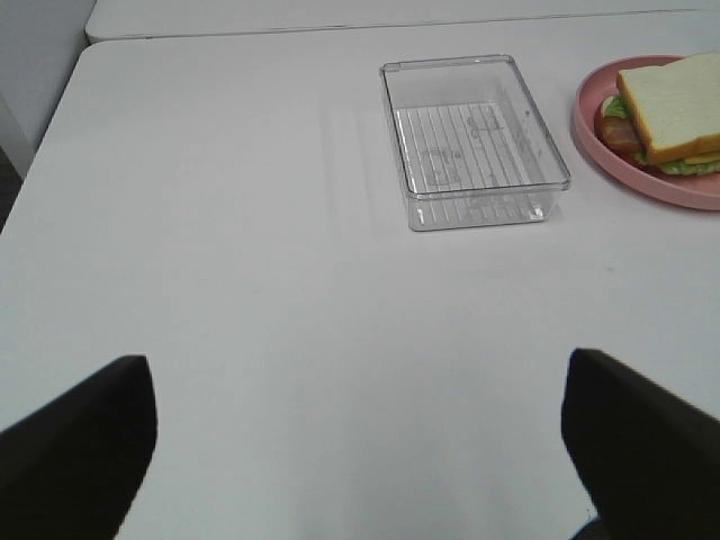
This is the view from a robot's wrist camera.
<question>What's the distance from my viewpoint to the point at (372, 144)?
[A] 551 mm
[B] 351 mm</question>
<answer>[A] 551 mm</answer>
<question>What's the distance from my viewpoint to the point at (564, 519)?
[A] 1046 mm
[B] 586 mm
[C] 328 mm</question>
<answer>[C] 328 mm</answer>
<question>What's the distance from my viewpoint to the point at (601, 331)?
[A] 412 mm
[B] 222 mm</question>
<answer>[A] 412 mm</answer>
